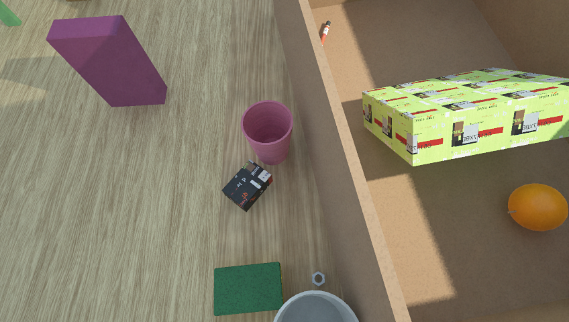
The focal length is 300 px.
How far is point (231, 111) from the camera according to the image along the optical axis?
523mm

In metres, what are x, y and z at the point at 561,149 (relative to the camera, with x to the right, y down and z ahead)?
(0.420, -0.017, 0.459)

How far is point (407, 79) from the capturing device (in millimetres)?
529

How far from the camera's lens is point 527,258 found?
39.7 cm

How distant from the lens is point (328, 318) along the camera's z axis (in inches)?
14.91

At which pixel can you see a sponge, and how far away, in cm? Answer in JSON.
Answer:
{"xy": [247, 288], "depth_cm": 37.9}

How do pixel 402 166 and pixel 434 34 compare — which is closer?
pixel 402 166

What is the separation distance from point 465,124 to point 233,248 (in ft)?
1.08

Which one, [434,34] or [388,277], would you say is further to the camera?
[434,34]

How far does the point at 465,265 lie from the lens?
1.304 ft

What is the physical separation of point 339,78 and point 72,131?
1.67 metres

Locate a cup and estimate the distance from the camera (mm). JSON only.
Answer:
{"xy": [268, 129], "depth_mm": 473}

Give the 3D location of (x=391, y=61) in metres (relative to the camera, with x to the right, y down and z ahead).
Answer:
(0.194, -0.181, 0.548)

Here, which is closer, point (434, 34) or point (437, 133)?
point (437, 133)

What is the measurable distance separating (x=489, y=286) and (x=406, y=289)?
105 mm

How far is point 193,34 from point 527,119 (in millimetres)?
1937

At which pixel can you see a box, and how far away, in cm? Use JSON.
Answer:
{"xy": [247, 185], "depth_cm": 43.6}

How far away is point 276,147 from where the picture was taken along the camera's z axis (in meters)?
0.41

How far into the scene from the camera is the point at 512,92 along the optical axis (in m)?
0.35

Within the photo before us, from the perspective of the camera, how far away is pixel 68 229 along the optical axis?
141.4 cm
